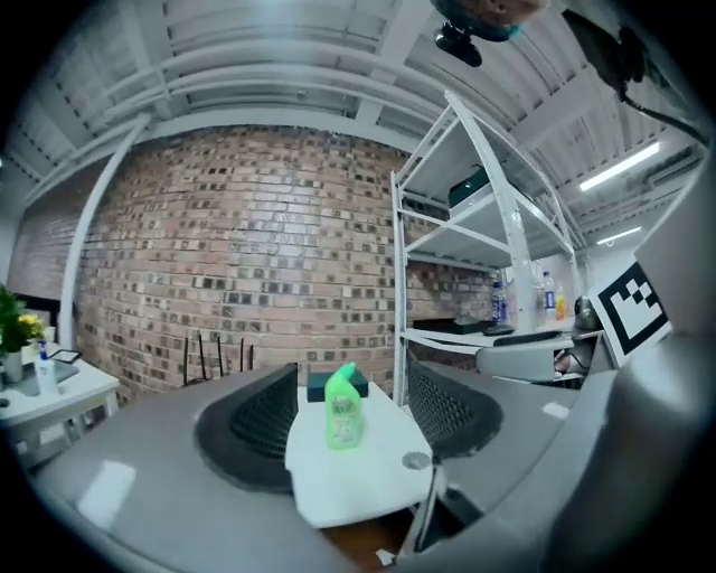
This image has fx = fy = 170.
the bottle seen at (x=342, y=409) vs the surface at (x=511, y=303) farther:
surface at (x=511, y=303)
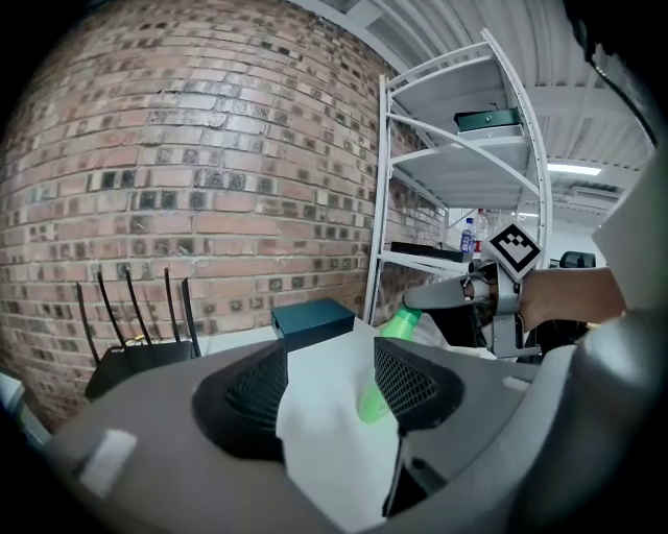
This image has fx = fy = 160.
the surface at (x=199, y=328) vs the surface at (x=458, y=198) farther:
surface at (x=458, y=198)
